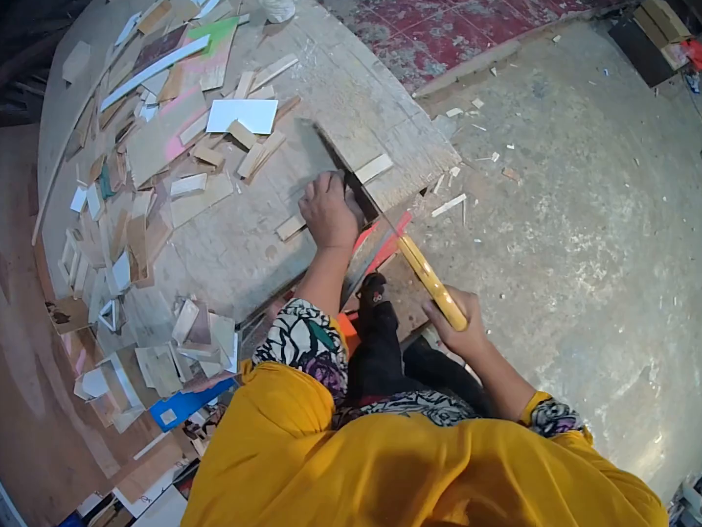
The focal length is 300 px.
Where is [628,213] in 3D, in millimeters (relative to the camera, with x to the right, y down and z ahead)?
(1345, -283, 999)

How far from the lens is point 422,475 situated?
0.193 meters

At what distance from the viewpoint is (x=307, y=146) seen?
19.51 inches

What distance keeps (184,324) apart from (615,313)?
1687 mm

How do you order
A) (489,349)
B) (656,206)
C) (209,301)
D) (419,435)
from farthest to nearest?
(656,206) → (209,301) → (489,349) → (419,435)

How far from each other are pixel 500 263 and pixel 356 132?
2.937ft

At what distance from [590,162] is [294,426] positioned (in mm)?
1529

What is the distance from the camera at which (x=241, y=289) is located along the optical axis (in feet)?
1.688

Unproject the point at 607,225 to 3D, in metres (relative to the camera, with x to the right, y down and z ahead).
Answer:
(1.174, -0.205, 1.016)

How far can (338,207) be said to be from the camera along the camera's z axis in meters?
0.439

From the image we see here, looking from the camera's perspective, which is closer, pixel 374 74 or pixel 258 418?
pixel 258 418

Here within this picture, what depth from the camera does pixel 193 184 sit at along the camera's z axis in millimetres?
522

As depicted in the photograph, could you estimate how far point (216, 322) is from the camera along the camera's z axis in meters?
0.503

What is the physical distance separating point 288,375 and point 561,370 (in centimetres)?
135.2

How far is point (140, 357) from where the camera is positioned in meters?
0.514

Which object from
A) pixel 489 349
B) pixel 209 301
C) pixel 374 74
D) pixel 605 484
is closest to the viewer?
pixel 605 484

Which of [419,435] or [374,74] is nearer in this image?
[419,435]

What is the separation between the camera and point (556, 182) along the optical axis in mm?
1051

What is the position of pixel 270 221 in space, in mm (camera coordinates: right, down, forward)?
(-139, -72, 503)

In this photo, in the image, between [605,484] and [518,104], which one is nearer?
[605,484]

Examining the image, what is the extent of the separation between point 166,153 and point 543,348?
1.500 meters

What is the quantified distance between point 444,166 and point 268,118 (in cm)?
32.0

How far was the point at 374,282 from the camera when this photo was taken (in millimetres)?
1200
